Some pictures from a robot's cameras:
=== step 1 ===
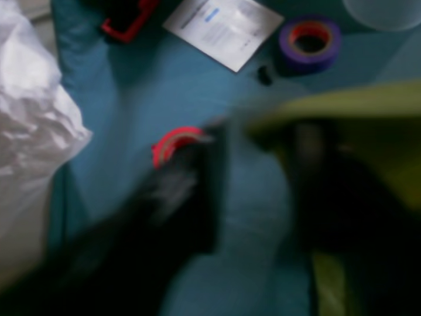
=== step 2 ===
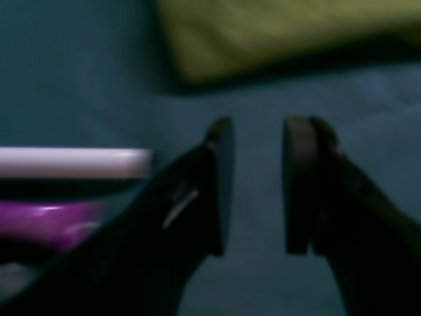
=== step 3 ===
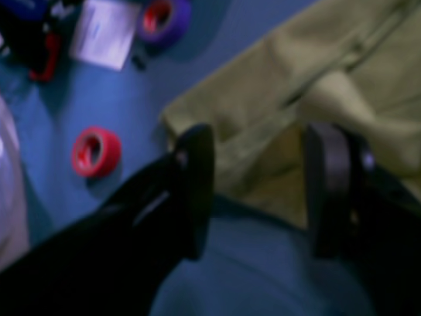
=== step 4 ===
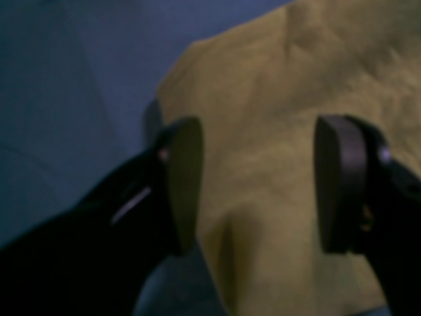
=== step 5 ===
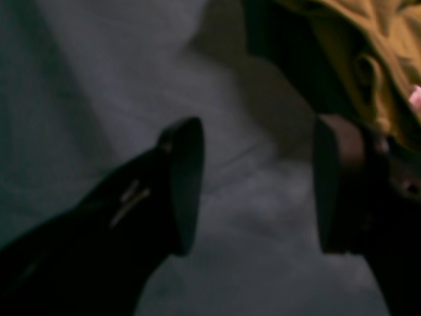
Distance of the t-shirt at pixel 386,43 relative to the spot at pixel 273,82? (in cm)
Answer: Approx. 8.1 cm.
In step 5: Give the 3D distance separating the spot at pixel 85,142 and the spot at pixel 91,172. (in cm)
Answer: Approx. 1.9 cm.
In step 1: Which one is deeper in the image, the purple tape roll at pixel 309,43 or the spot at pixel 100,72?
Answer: The spot at pixel 100,72.
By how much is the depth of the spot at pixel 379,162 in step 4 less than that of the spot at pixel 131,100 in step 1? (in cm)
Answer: 22.4 cm.
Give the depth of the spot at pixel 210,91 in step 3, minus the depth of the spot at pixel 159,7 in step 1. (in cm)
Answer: -8.7 cm.
